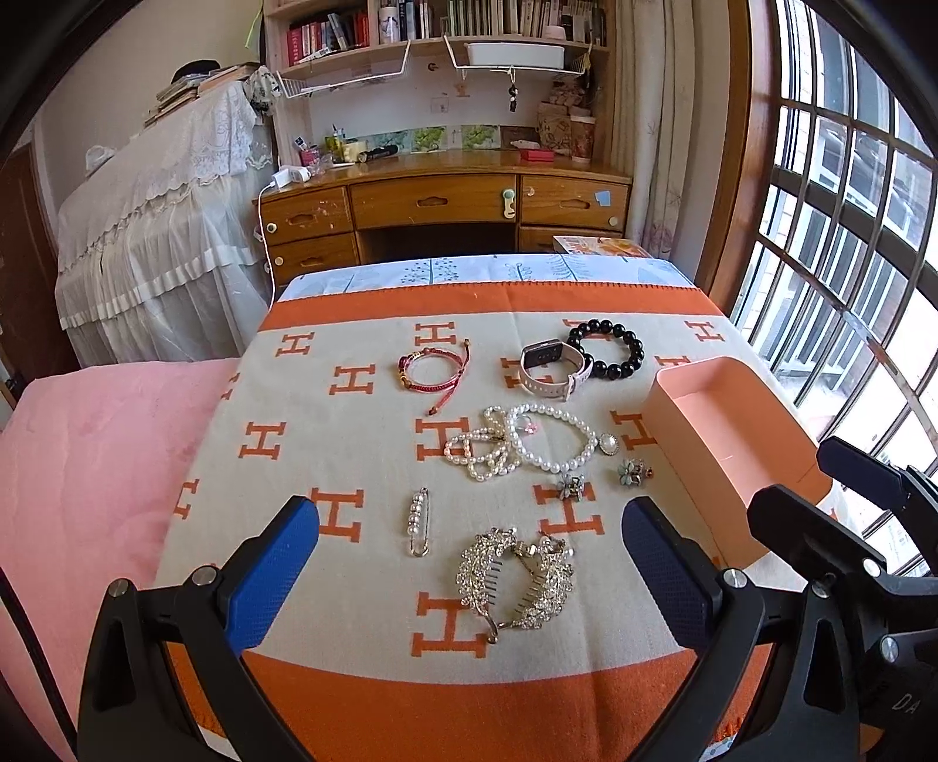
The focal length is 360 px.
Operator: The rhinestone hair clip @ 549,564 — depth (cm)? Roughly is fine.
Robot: 21 centimetres.
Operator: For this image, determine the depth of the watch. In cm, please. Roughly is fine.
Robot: 35 centimetres.
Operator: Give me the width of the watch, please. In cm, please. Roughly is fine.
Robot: 6 centimetres.
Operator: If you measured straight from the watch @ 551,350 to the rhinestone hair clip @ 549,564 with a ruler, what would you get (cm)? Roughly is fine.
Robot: 21 centimetres.
